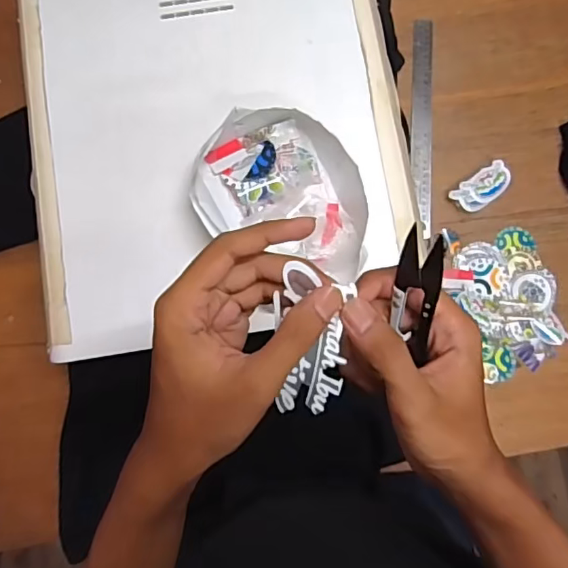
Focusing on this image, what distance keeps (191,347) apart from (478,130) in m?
0.618

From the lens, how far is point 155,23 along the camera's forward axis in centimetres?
55.9

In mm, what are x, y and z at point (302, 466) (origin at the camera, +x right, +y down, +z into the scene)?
(22, 231, 710)

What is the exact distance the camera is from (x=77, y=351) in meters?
0.542

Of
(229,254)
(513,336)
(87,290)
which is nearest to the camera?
(229,254)

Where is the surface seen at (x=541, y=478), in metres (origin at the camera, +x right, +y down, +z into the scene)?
(0.680, 0.508, 1.499)

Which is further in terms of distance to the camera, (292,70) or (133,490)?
(292,70)

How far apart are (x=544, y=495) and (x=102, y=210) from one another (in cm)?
144.7

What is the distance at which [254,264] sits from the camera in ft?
0.980

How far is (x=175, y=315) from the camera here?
0.905ft

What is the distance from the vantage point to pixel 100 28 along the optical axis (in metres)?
0.556

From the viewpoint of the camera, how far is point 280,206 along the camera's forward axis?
53.4 centimetres

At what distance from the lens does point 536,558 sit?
324 millimetres

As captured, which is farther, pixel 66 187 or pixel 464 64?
pixel 464 64

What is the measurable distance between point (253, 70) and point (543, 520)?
0.475 meters

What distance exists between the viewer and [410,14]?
754 mm

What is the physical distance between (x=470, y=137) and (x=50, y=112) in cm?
55.1

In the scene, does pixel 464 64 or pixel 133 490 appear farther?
pixel 464 64

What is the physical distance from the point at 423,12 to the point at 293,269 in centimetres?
63.8

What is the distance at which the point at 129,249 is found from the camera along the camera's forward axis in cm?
55.1

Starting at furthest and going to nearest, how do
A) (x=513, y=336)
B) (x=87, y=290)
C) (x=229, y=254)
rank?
(x=513, y=336) → (x=87, y=290) → (x=229, y=254)

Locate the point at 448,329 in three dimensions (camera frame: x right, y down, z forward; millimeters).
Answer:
(92, 24, 305)

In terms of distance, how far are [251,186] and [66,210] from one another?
0.198 m
